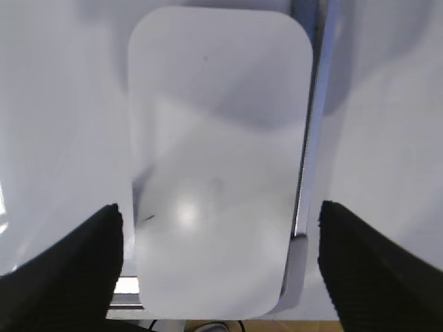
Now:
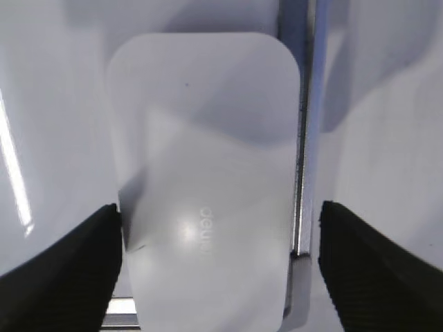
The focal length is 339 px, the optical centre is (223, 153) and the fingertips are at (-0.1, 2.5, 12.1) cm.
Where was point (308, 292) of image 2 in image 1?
[302, 275]
